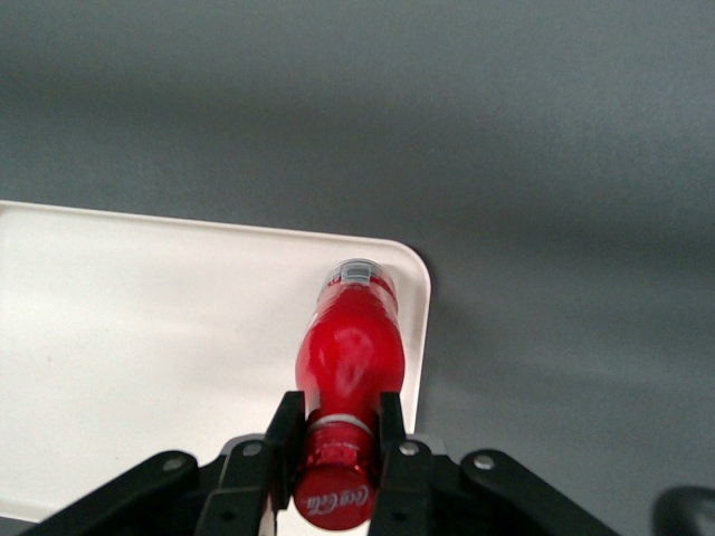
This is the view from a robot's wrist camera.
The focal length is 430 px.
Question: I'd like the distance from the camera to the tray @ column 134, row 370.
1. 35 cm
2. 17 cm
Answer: 1

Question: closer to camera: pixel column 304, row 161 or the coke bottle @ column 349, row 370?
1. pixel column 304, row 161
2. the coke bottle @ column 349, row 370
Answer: 2

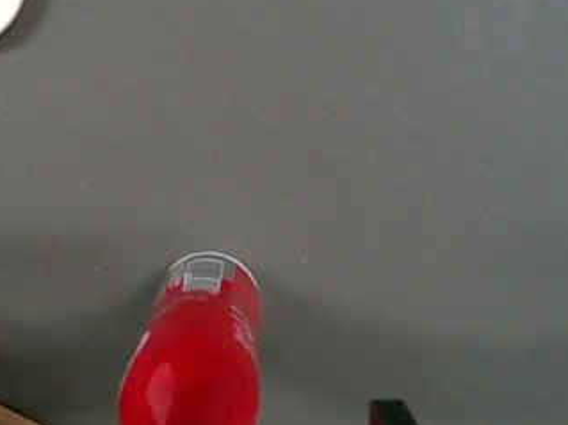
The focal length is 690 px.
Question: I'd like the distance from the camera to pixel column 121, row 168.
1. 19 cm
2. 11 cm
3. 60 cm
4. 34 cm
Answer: 4

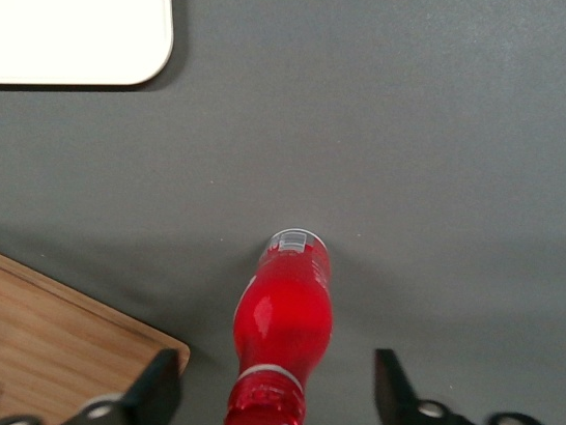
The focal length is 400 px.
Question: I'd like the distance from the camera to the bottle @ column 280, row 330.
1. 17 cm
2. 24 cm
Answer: 1

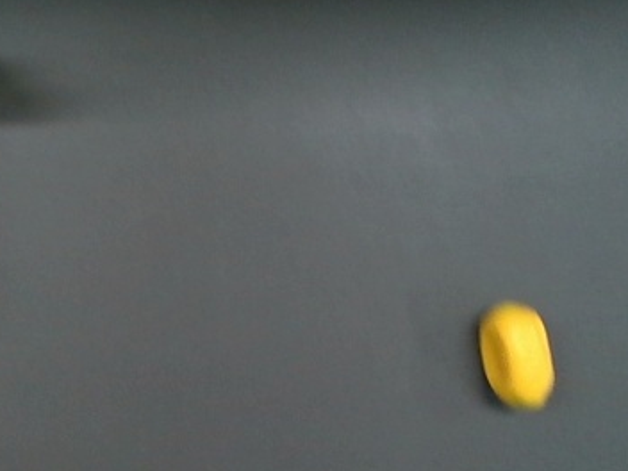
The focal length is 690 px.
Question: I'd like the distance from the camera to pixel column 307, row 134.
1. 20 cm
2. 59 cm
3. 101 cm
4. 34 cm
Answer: 2

